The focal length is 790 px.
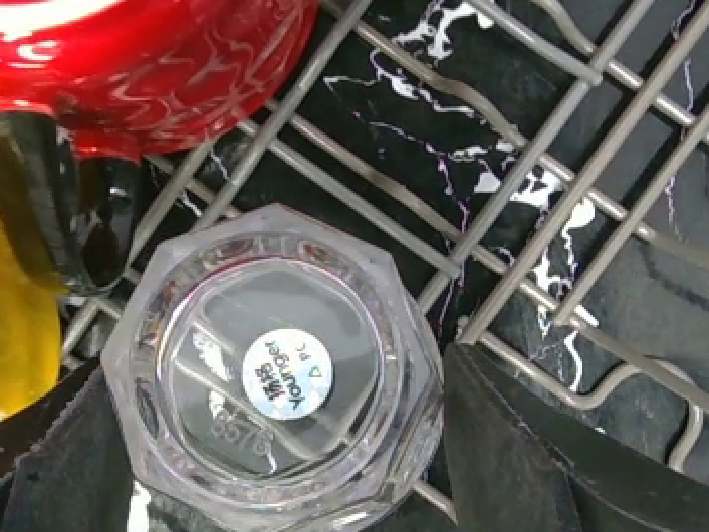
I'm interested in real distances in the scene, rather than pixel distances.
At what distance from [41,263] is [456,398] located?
8.0cm

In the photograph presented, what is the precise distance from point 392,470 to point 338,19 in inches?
4.63

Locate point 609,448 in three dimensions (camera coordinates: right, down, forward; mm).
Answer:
(30, 22, 96)

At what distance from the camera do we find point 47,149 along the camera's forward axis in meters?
0.12

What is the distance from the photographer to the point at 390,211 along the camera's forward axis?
8.06 inches

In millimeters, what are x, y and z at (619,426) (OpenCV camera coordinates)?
(70, 42, 212)

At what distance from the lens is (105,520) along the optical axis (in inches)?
4.31

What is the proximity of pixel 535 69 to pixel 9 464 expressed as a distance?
0.16 meters

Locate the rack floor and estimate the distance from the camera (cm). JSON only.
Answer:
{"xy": [615, 35], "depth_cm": 19.9}

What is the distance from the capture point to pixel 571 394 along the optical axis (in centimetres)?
21.0

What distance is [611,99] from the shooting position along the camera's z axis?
0.20 m

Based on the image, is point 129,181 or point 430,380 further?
point 129,181

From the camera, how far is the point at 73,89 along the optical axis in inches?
4.63

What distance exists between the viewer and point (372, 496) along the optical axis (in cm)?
13.2

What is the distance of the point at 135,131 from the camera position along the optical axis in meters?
0.16

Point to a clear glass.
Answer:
(276, 370)

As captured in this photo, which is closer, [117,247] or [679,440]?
[117,247]

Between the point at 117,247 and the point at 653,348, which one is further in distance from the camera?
the point at 653,348

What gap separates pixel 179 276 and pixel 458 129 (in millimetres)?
99
